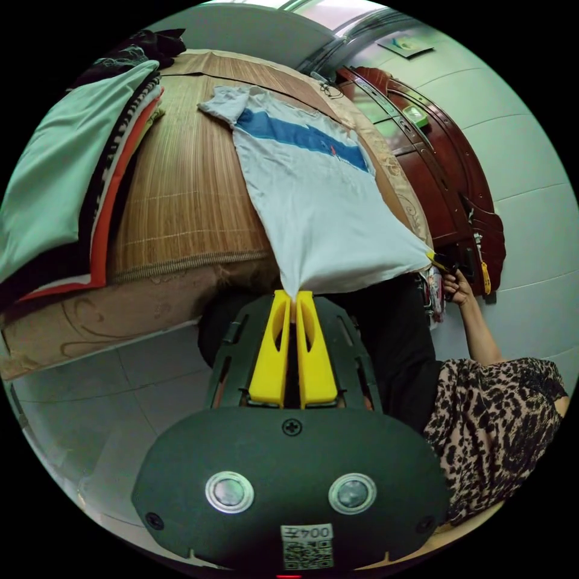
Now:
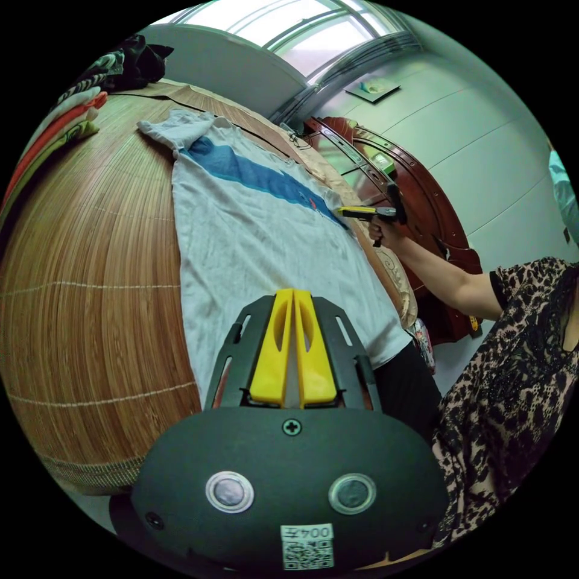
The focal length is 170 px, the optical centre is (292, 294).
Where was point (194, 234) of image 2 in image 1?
[250, 172]
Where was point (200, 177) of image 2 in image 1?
[249, 140]
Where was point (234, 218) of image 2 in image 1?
[272, 162]
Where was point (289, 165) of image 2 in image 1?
[315, 118]
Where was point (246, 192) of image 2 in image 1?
[279, 145]
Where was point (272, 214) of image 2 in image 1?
[297, 159]
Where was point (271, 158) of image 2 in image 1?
[298, 114]
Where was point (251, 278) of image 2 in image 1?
[281, 192]
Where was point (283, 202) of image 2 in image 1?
[305, 151]
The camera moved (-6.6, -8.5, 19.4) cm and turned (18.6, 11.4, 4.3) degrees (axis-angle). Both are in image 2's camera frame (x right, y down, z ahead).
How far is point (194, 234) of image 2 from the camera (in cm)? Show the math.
In image 1: (250, 172)
Lens distortion: too large to triangulate
Depth ≈ 15.3 cm
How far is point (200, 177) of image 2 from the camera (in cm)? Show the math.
In image 1: (249, 140)
Lens distortion: too large to triangulate
Depth ≈ 19.4 cm
